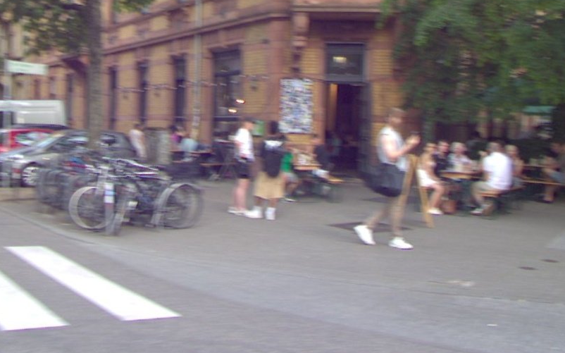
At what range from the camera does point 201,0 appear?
70.3 ft

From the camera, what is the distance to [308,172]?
16239 millimetres

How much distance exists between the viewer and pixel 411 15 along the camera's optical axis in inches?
678

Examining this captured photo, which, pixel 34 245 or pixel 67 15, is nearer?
pixel 34 245

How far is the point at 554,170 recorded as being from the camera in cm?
1587

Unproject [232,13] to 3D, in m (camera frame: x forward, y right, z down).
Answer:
(20.10, -1.45, -4.54)

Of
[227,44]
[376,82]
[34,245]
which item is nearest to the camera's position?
[34,245]

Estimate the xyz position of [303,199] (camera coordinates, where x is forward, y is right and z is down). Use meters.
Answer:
(14.71, 0.39, 0.45)

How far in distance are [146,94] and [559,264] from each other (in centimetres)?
1904

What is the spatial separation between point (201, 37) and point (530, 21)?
31.5 ft

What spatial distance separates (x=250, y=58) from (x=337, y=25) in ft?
8.35

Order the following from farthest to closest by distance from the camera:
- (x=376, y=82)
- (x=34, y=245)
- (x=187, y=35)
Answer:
1. (x=187, y=35)
2. (x=376, y=82)
3. (x=34, y=245)

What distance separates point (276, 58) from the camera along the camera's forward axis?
61.2 ft

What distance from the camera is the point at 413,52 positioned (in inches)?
743

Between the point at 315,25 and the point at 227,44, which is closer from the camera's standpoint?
the point at 315,25

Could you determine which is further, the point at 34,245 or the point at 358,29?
the point at 358,29

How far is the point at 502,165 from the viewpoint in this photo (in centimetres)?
1337

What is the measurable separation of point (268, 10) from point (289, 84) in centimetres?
196

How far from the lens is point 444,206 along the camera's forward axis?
1374 cm

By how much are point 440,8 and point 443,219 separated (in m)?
4.33

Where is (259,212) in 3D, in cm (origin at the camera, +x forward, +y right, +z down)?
(1244, -43, 60)

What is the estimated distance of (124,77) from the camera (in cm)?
2627

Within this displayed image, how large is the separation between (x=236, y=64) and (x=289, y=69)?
527cm
